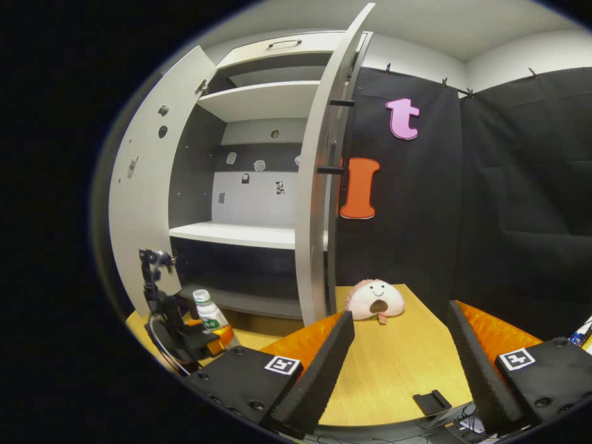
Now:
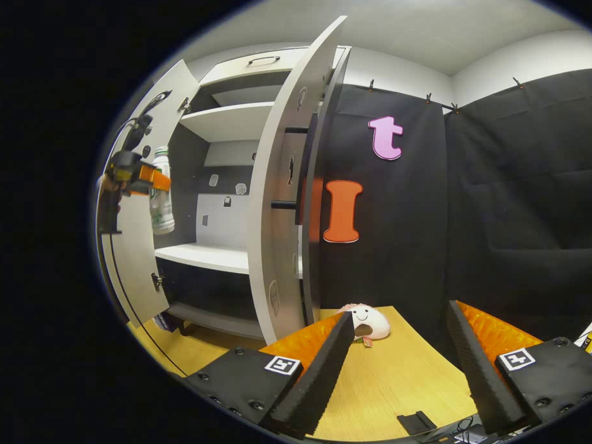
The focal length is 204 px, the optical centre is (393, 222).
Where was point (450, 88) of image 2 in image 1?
[465, 73]
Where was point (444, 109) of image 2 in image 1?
[459, 94]
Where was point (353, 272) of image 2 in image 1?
[369, 249]
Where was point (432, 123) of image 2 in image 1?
[448, 107]
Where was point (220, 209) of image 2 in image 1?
[237, 186]
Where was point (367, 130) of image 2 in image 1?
[385, 111]
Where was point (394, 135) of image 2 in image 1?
[411, 116]
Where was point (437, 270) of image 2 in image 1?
[449, 249]
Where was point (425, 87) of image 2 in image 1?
[441, 71]
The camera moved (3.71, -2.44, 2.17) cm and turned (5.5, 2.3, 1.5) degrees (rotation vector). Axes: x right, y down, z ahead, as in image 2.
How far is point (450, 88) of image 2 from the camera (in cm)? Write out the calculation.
In image 1: (465, 73)
Lens distortion: too large to triangulate
Depth: about 142.9 cm
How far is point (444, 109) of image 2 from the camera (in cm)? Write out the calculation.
In image 1: (459, 94)
Lens distortion: too large to triangulate
Depth: about 118.0 cm
